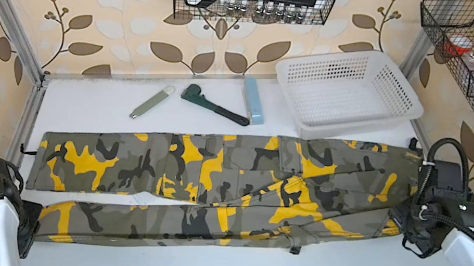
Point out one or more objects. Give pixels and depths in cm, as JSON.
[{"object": "pale green utility knife", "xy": [151, 102], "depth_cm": 116.4}]
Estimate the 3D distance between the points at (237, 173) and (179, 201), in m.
0.167
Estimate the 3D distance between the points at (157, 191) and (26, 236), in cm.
34.3
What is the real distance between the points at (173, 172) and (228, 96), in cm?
31.2
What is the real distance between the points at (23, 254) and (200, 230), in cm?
38.1
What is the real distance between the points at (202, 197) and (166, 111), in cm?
30.5
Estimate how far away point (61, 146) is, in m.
1.062
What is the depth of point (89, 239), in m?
0.787
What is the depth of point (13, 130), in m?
1.155
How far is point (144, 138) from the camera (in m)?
1.086
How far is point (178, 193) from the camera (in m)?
0.975
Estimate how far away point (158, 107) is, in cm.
116.2
